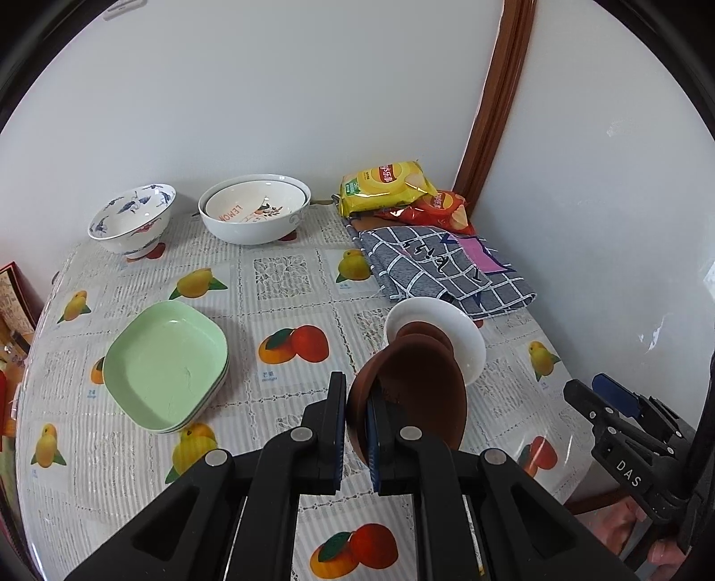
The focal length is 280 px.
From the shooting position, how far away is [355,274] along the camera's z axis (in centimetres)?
42.5

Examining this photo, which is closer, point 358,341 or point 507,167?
point 358,341

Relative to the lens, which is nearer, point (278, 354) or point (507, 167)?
point (278, 354)

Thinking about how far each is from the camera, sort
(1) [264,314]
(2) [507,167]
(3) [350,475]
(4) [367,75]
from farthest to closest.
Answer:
(2) [507,167], (4) [367,75], (1) [264,314], (3) [350,475]

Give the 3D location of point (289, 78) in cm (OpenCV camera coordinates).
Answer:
(-11.8, -43.1, 36.2)

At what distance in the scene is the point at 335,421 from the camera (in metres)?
0.086

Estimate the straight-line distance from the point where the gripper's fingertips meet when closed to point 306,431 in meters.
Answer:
0.054

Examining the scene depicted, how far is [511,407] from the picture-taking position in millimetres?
306

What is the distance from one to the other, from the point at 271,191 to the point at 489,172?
540 millimetres

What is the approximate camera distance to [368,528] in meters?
0.200

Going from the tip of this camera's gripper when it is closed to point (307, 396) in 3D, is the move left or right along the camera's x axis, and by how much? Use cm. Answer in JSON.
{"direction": "left", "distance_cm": 4.9}

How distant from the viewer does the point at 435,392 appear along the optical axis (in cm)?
14.1

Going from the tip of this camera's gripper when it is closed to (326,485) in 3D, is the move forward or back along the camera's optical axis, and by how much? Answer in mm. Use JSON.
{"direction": "back", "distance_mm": 65}

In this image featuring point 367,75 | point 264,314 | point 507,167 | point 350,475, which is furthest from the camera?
point 507,167

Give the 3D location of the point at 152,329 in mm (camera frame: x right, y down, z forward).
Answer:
(-247, 23, 272)

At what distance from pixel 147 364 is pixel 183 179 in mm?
387

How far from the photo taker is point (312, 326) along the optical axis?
1.131 ft

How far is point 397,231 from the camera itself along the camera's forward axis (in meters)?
0.443

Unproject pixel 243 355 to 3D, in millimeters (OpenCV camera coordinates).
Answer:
(-128, 51, 301)

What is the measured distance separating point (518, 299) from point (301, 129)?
1.670 feet

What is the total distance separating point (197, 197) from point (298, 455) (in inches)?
22.68

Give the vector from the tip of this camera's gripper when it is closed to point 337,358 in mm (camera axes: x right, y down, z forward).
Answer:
(-18, 21, 192)

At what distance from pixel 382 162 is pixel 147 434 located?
2.163 feet

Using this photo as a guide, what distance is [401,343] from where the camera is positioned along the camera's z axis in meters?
0.120

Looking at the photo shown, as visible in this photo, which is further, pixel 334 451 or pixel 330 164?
pixel 330 164

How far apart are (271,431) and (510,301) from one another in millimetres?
391

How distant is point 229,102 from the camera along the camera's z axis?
358mm
